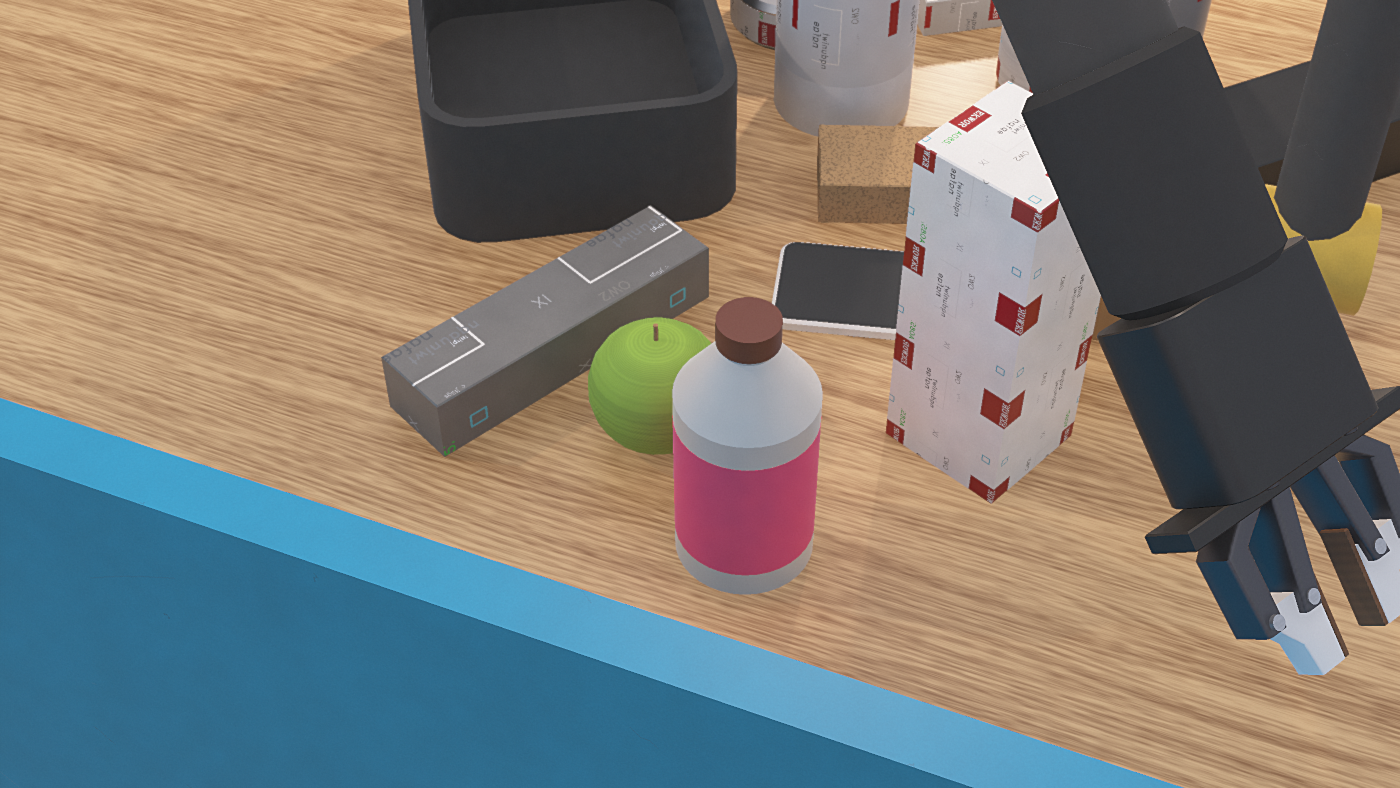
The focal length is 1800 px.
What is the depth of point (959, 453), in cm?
91.7
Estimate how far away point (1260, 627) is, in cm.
48.0
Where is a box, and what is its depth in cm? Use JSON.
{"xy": [988, 303], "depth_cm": 83.9}
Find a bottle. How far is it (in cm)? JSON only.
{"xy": [746, 454], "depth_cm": 80.8}
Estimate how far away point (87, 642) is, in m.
0.593
